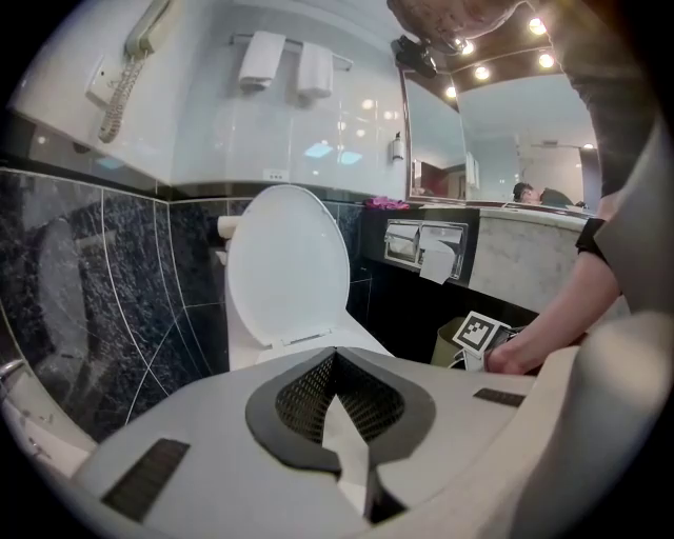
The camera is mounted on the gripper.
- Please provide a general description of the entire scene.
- The photograph is a wide-angle view of a bathroom with dark marbled tiles below and pale glossy walls above. A toilet stands near the centre, with two white towels hanging on a rail above it and a corded telephone on the wall to the left. On the right, a person leans in with an extended arm beside a counter and a lit mirror.
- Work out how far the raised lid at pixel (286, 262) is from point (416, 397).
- The raised lid at pixel (286, 262) and point (416, 397) are 42.8 centimeters apart.
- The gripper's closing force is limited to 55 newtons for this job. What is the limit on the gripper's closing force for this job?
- The gripper's closing force is limited to 55 newtons.
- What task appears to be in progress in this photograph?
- A person appears to be using a hand-held gripper to carry out a task in a bathroom, possibly cleaning or tidying.
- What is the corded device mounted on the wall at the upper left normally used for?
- It appears to be a telephone handset, which is normally used for making and receiving voice calls.
